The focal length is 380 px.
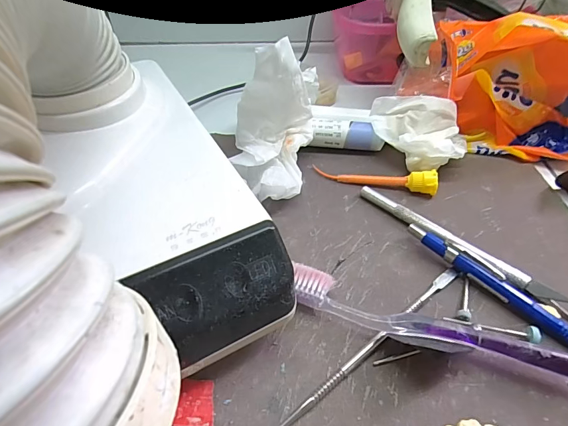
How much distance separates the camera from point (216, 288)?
0.156m

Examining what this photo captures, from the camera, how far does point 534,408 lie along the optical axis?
18.0 centimetres

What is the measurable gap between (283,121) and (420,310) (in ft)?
0.508

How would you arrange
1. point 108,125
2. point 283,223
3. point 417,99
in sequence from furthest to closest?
point 417,99
point 283,223
point 108,125

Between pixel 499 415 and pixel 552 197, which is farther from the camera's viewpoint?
pixel 552 197

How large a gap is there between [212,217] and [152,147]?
6.1cm

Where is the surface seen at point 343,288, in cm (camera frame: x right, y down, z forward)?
(3.5, 4.5, 22.3)

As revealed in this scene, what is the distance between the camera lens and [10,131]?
0.062m

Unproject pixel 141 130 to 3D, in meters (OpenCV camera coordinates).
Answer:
(-0.078, -0.045, 0.207)

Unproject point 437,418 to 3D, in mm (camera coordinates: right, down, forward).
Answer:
(71, 96, 176)

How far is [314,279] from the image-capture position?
0.210 metres

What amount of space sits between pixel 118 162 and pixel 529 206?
269mm

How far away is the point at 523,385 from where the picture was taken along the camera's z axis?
18.7 cm

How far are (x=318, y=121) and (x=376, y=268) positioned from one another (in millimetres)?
128

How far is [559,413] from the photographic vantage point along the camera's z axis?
179 mm

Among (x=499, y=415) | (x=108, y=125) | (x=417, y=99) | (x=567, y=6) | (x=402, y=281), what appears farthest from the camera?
(x=567, y=6)

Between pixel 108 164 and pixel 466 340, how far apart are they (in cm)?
19.6

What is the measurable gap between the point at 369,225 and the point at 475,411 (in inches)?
4.70

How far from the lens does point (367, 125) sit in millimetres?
295

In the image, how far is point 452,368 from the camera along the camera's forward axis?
7.57 inches

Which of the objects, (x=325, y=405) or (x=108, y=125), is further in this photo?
(x=108, y=125)

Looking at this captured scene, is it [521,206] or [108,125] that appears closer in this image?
[108,125]

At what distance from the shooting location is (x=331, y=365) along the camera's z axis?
0.193 m
